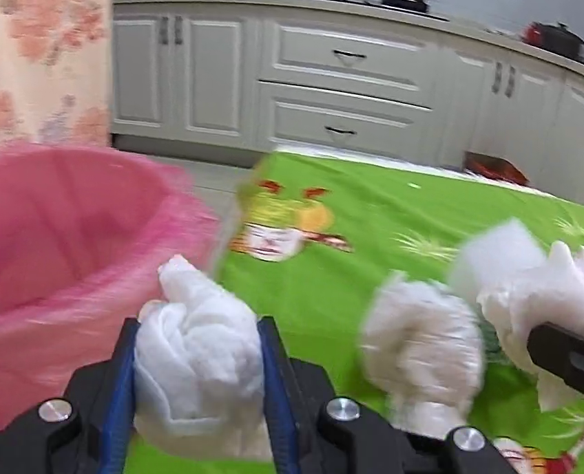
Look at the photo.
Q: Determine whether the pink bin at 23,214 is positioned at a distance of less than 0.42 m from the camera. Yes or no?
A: Yes
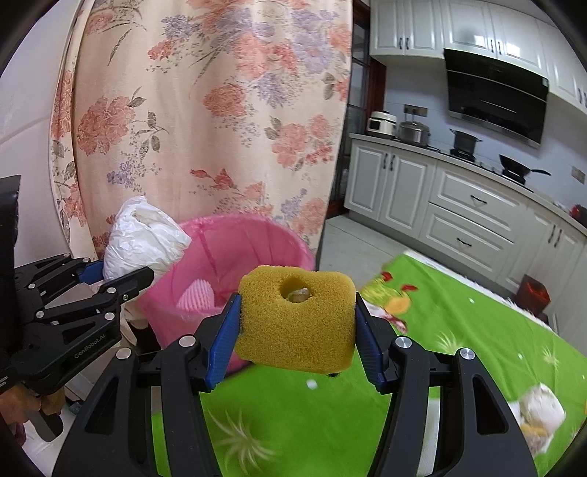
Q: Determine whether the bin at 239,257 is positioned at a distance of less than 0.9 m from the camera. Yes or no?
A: Yes
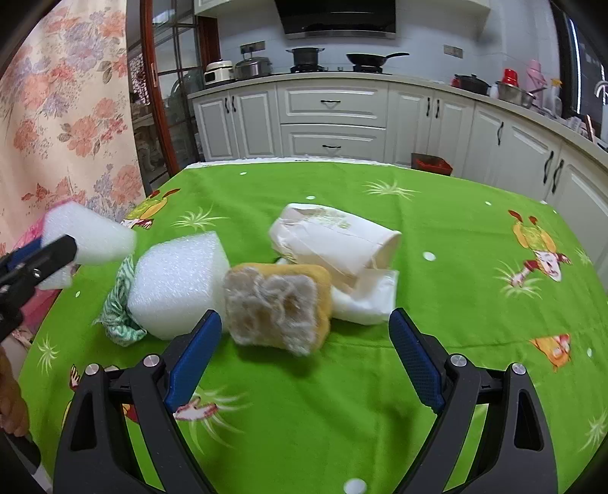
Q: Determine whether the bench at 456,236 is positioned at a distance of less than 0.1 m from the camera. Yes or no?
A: No
